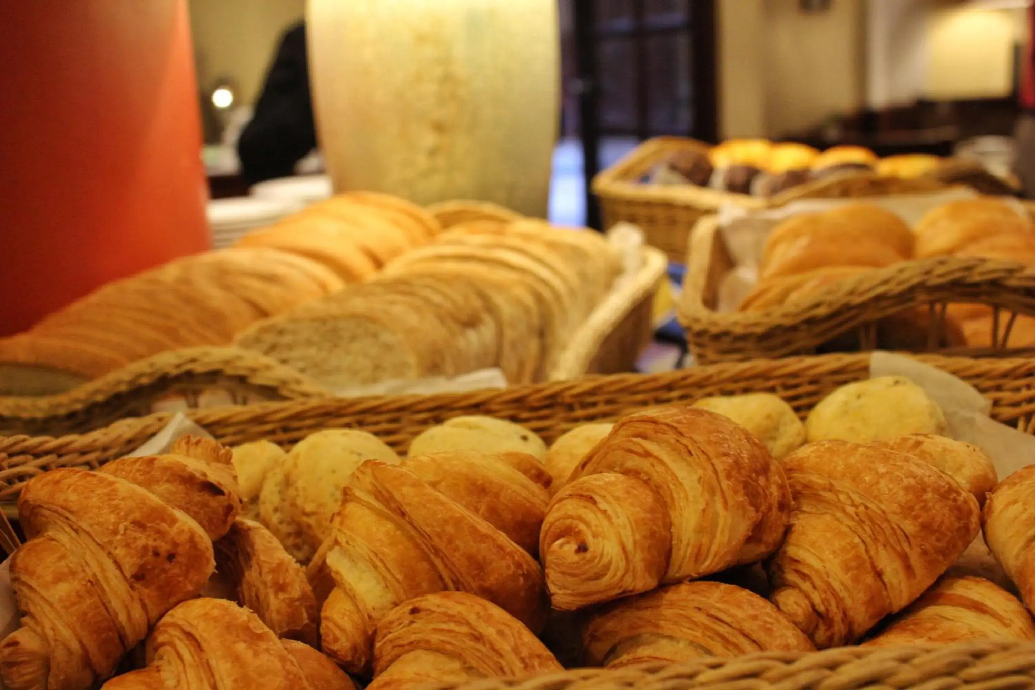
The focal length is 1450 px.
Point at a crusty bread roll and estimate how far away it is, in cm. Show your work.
Location: (875, 412)
Edges: (805, 420), (940, 407)
Span in pixels = √((940 − 805)² + (420 − 407)²) = 136 px
Physical span ≈ 6.5 cm
Depth = focal length × physical span / span in pixels = 1450 × 6.5 / 136 = 69.3 cm
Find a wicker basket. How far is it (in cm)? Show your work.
Location: (699, 202)
Edges: (596, 196), (944, 186)
Span in pixels = √((944 − 596)² + (196 − 186)²) = 348 px
Physical span ≈ 35.8 cm
Depth = focal length × physical span / span in pixels = 1450 × 35.8 / 348 = 149.2 cm
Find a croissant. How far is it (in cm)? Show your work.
Location: (661, 508)
Edges: (543, 558), (773, 460)
Span in pixels = √((773 − 543)² + (558 − 460)²) = 250 px
Physical span ≈ 9.9 cm
Depth = focal length × physical span / span in pixels = 1450 × 9.9 / 250 = 57.4 cm
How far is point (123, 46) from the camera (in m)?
1.009
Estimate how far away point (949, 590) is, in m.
0.592
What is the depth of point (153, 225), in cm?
106.9
